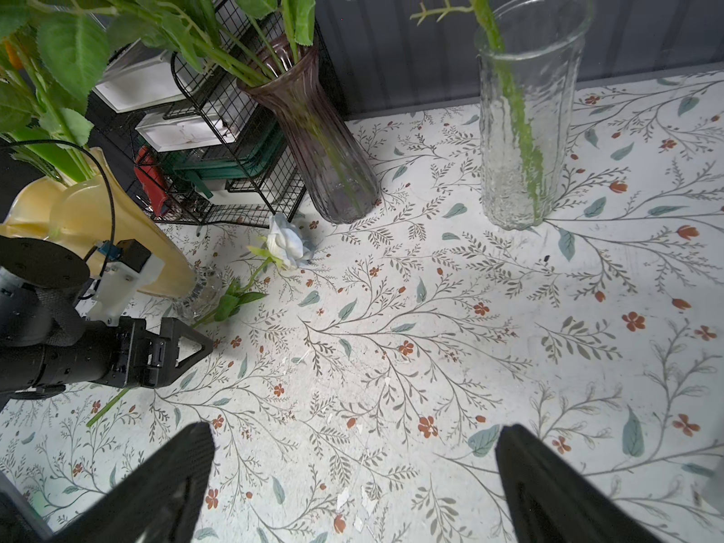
(1) between pixel [337, 17] and pixel [450, 204] which is further from camera
Answer in a sentence.
Solution: Measured from the camera, the farther of pixel [337, 17] and pixel [450, 204] is pixel [337, 17].
(2) I need to know: is pixel [657, 485] nearer the camera than pixel [272, 307] is? Answer yes or no.
Solution: Yes.
(3) Distance of pixel [696, 95] from the lens? Answer in a sentence.
Solution: As far as I can tell, pixel [696, 95] is 14.2 inches from the camera.
(4) distance pixel [272, 307] and pixel [337, 17]
Answer in a sentence.
Solution: The distance separating pixel [272, 307] and pixel [337, 17] is roughly 17.8 inches.
(5) Does pixel [254, 60] lie beyond 30 inches of the camera? Answer yes or no.
Solution: No.
(6) How far away does pixel [4, 76] sit from the point where this was shot? Answer in a sentence.
Solution: Pixel [4, 76] appears at a camera distance of 10.3 inches.
